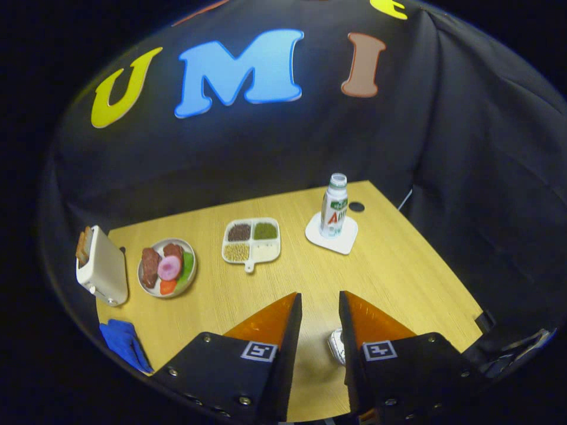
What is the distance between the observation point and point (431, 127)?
0.56 metres

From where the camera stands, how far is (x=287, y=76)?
423 mm

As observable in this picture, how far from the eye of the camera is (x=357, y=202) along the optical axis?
2.193 feet

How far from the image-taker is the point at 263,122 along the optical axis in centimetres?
52.0

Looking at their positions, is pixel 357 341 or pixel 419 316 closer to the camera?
pixel 357 341

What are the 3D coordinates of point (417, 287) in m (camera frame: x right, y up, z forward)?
(0.324, -0.218, 0.361)

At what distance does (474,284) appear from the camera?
44.1 centimetres

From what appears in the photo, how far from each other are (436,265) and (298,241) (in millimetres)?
413

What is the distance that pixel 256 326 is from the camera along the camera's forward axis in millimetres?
90

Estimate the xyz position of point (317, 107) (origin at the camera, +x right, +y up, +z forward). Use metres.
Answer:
(0.085, 0.377, 0.513)

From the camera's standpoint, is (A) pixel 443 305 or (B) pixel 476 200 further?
(B) pixel 476 200

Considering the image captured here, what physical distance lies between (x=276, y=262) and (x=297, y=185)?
356mm

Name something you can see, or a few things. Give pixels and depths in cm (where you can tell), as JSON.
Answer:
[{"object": "blue cloth", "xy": [124, 345]}, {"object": "drink bottle", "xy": [334, 205], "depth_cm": 45.4}, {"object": "white coaster", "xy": [344, 243], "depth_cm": 50.2}, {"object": "wooden table", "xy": [413, 283], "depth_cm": 37.3}]

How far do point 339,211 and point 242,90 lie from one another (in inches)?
18.72

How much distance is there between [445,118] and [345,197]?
0.61 metres

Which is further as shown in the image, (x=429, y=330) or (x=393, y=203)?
(x=393, y=203)

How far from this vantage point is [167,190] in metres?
0.58

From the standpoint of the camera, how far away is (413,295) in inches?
13.67
